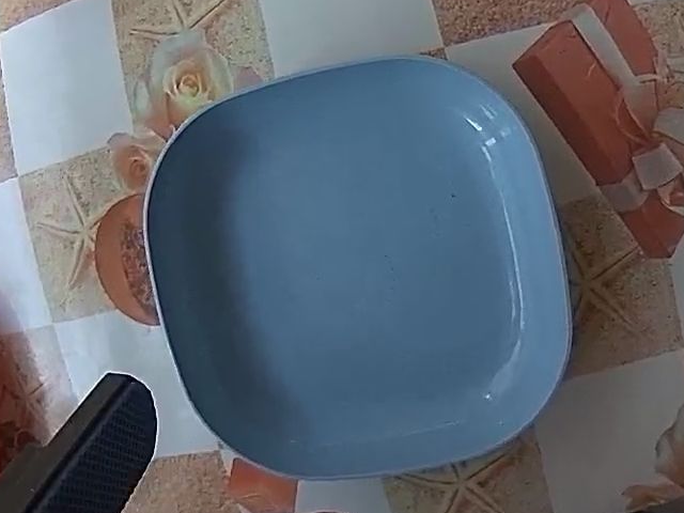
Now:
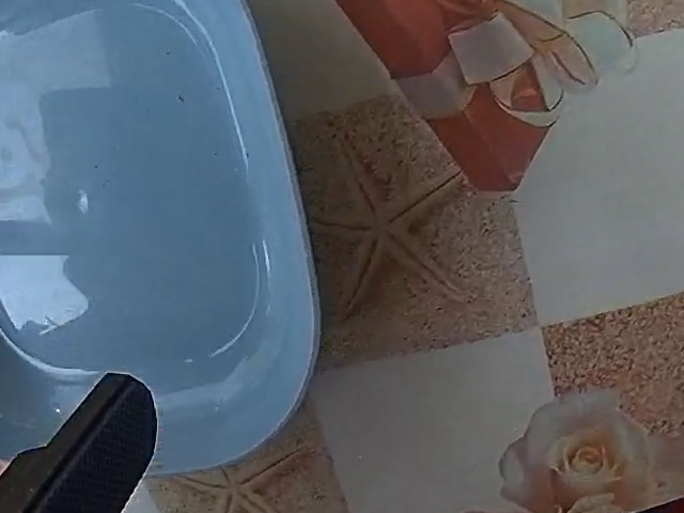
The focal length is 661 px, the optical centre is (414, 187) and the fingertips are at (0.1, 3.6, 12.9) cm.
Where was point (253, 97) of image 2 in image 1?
[515, 198]
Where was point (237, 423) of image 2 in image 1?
[478, 432]
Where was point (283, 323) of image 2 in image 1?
[530, 355]
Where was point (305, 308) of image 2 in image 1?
[556, 335]
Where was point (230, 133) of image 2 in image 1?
[499, 224]
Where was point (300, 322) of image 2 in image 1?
[548, 346]
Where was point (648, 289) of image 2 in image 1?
out of view
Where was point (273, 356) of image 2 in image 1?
[515, 379]
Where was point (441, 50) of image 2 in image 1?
[628, 167]
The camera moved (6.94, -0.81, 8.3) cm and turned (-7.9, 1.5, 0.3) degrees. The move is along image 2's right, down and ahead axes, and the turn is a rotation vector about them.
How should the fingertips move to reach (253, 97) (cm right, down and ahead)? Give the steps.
In image 1: (515, 198)
Lens distortion: small
With the camera's turn undone = (515, 198) rotated by (7.9, -1.5, -0.3) degrees = (498, 106)
Parallax in x = 498 - 253 = 245 px
Pixels from centre = 498 - 414 = 84 px
Depth = (focal length * move right - pixels from centre * move ahead) / parallax = (661 * 6.94 - 84 * 8.3) / 245 = (4587.34 - 697.2) / 245 = 3890.14 / 245 = 15.9 cm
Right of the camera = (x - centre x) * depth / focal length = (253 - 414) * 15.9 / 661 = -3.9 cm
Down from the camera = (y - centre y) * depth / focal length = (97 - 187) * 15.9 / 661 = -2.2 cm
From the fingertips = (right, down, depth) - fingertips = (-3.9, -2.2, 15.9) - (0.1, 3.6, 12.9) = (-4.0, -5.8, 3.0) cm
Would the fingertips close on that exact spot? no
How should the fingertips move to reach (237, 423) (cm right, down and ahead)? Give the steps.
In image 1: (478, 432)
Lens distortion: too large to triangulate
Depth ~ 16.6 cm
Right of the camera ~ -4.8 cm
Down from the camera ~ 6.4 cm
From the fingertips = (right, down, depth) - fingertips = (-4.8, 6.4, 16.6) - (0.1, 3.6, 12.9) = (-4.9, 2.8, 3.7) cm
Would the fingertips close on that exact spot? no
